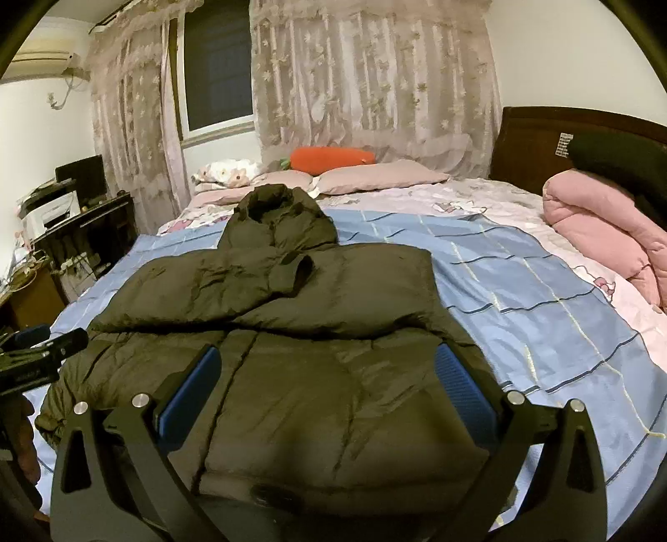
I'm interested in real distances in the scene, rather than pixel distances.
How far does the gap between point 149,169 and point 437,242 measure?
1760 millimetres

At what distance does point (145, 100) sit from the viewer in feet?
3.537

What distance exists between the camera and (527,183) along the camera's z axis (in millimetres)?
1140

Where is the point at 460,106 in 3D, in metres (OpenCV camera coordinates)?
(0.863, -1.093, 1.272)

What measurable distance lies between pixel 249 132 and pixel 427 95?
1168mm

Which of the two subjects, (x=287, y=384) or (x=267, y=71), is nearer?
(x=287, y=384)

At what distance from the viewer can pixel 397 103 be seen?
1300 mm

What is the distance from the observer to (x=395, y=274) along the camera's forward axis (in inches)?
14.15

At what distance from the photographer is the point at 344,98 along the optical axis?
1.286 metres

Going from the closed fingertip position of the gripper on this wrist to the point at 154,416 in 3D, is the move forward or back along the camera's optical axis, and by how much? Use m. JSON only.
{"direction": "back", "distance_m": 0.074}

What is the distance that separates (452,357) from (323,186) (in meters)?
1.128

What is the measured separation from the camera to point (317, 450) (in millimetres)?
165

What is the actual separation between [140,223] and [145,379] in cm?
182.1

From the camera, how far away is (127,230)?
1.471 metres

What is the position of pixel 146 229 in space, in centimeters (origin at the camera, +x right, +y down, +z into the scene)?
(-136.6, -30.9, 153.2)

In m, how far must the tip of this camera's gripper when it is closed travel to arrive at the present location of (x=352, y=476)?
0.114

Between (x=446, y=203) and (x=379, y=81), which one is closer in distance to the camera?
(x=446, y=203)

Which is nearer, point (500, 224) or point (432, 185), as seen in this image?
point (500, 224)

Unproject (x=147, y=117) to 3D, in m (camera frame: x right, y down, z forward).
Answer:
(-1.216, -1.027, 1.146)

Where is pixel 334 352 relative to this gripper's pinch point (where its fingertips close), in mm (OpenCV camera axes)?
(4, 59, 165)

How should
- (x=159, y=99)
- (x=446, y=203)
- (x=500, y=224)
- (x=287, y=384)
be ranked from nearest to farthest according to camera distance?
(x=287, y=384) → (x=500, y=224) → (x=446, y=203) → (x=159, y=99)

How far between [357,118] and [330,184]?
23.24 inches

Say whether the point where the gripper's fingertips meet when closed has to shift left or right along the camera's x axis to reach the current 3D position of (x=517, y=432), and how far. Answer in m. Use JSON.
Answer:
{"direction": "right", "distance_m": 0.051}

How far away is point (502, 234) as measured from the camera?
58.3cm

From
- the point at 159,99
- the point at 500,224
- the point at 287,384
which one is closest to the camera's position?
the point at 287,384

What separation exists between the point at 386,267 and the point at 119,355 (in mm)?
430

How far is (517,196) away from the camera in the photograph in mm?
1007
